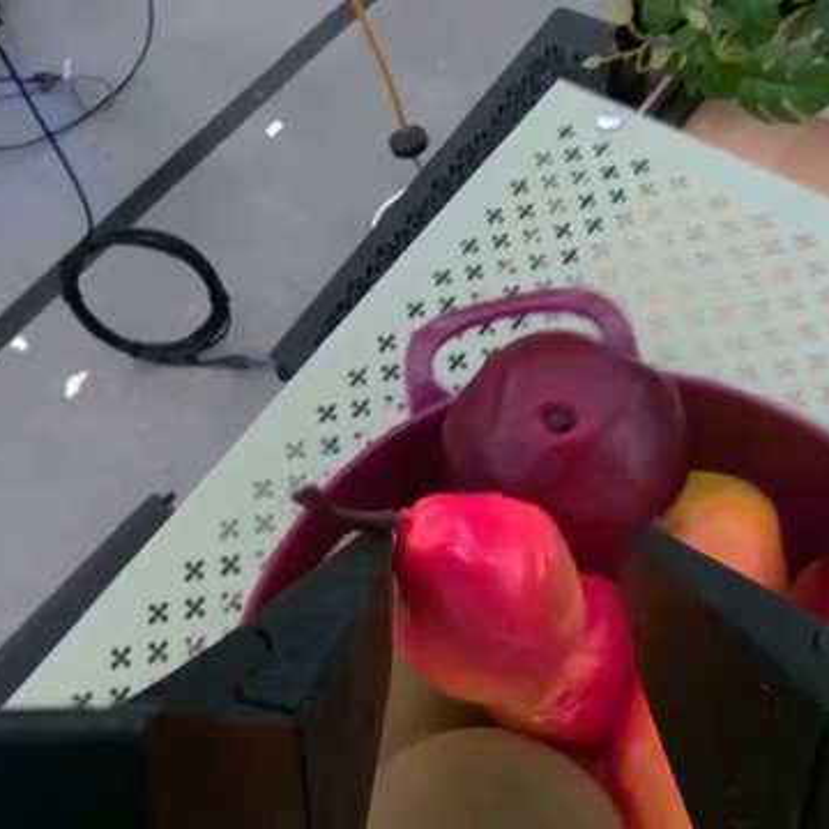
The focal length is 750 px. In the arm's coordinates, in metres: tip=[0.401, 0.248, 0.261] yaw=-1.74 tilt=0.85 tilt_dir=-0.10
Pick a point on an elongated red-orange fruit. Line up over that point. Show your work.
Elongated red-orange fruit: at (493, 604)
Going straight down, the gripper lands at: (503, 552)
Error right in the picture: about -0.003 m
Error up in the picture: about -0.009 m
Picture right, in the arm's axes = (cos(yaw), sin(yaw)) = (cos(-1.74), sin(-1.74)) = (-0.168, -0.986)
Picture up, in the arm's axes = (-sin(yaw), cos(yaw)) = (0.986, -0.168)
Move = error right * picture right + error up * picture up = -0.003 * (-0.168, -0.986) + (-0.009) * (0.986, -0.168) = (-0.008, 0.004) m
New position = tip + move = (0.401, 0.248) + (-0.008, 0.004) = (0.393, 0.252) m
Distance to move = sqrt((-0.008)^2 + 0.004^2) = 0.009 m
Lined up already (within 0.02 m)? 0.009 < 0.02, so yes
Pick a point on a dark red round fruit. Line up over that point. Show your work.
Dark red round fruit: at (567, 438)
Going straight down, the gripper lands at: (503, 552)
Error right in the picture: about 0.011 m
Error up in the picture: about 0.020 m
Picture right, in the arm's axes = (cos(yaw), sin(yaw)) = (cos(-1.74), sin(-1.74)) = (-0.168, -0.986)
Picture up, in the arm's axes = (-sin(yaw), cos(yaw)) = (0.986, -0.168)
Move = error right * picture right + error up * picture up = 0.011 * (-0.168, -0.986) + 0.020 * (0.986, -0.168) = (0.018, -0.014) m
New position = tip + move = (0.401, 0.248) + (0.018, -0.014) = (0.419, 0.234) m
Distance to move = sqrt(0.018^2 + (-0.014)^2) = 0.023 m
Lined up already (within 0.02 m)? 0.023 >= 0.02, so no
